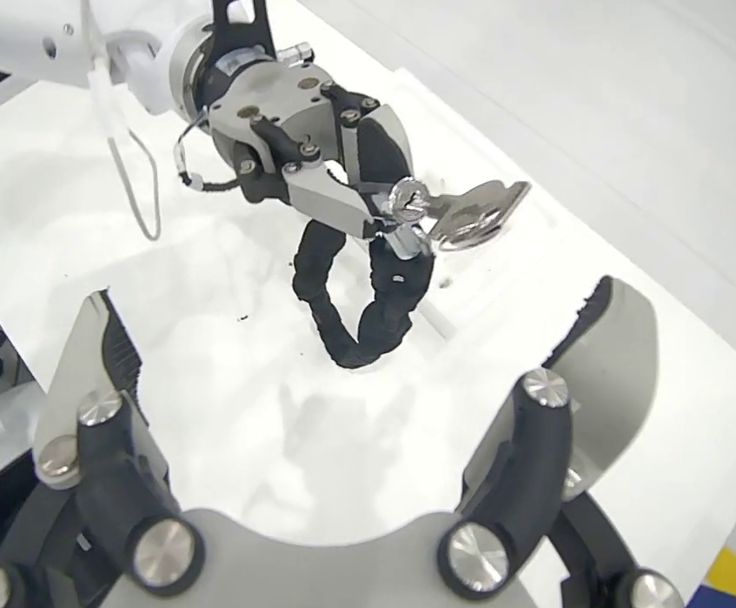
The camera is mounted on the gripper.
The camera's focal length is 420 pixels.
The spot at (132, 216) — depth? 0.483 m
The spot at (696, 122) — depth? 1.375 m
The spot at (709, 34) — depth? 1.504 m
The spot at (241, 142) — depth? 0.212 m
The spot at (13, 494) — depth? 0.632 m
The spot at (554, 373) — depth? 0.088 m
